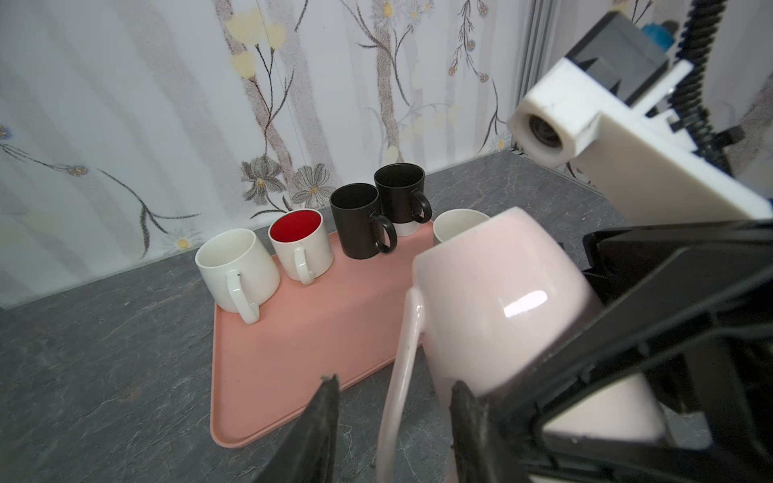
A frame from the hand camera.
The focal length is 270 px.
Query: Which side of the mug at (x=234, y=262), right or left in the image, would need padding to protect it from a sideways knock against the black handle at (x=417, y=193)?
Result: right
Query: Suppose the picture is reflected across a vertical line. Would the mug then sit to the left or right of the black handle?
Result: right
